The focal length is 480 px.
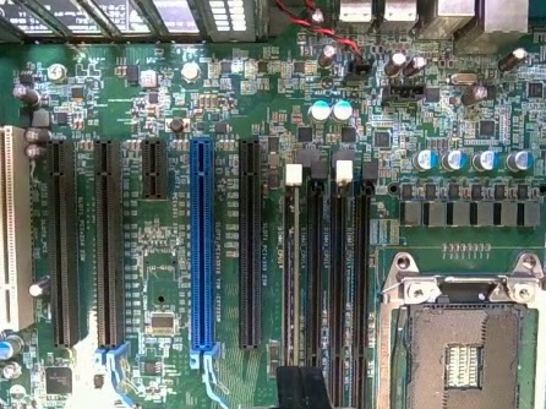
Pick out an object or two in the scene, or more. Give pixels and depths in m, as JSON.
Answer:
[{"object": "bare CPU socket", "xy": [459, 354], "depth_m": 0.211}]

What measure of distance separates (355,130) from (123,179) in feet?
0.341

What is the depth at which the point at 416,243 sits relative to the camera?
0.699 ft

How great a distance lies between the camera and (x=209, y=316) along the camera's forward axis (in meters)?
0.205

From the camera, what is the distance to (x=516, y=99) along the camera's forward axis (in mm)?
214

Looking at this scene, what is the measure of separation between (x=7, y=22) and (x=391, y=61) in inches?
6.07

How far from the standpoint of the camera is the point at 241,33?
201mm

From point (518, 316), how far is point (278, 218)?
4.52 inches

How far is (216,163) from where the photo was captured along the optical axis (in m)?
0.212

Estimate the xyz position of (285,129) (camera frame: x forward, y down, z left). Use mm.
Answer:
(212, -32, -6)

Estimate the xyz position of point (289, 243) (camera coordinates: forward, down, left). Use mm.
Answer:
(211, 17, -7)

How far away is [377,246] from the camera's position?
0.698ft

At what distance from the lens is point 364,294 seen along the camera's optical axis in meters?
0.211

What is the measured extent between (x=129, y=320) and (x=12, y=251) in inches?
2.22

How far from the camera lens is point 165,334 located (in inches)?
8.33
